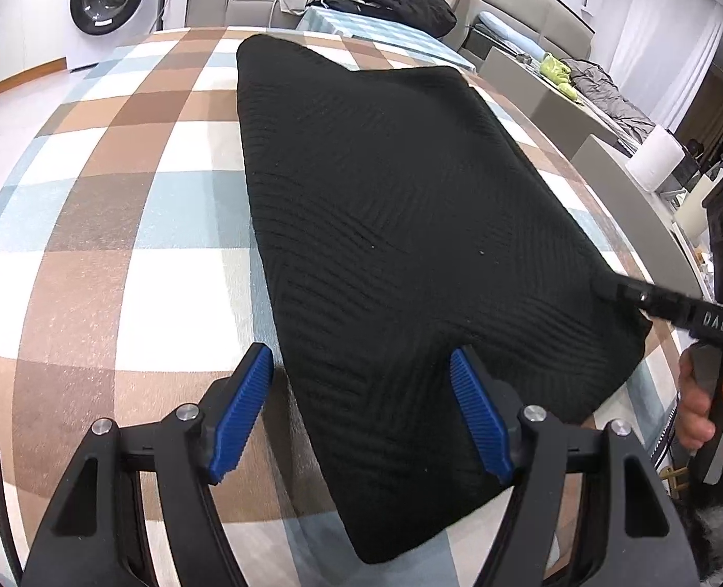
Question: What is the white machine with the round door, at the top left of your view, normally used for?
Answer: It looks like a washing machine, which is used for laundering clothes.

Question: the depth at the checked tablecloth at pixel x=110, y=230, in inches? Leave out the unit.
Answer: 5.8

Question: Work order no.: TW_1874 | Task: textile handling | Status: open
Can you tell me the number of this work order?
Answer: TW_1874

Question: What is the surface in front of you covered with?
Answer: It is covered with a brown, white and light blue checked cloth.

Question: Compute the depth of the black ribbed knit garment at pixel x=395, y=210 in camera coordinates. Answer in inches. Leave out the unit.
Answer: 7.0

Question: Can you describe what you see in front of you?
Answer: A black textured piece of fabric is spread out in front of my gripper, which has blue pads on its fingers. Another gripper, with a hand near it, reaches in from the right and touches the fabric's edge. Behind are grey furniture, assorted cloth items and a white front-loading machine.

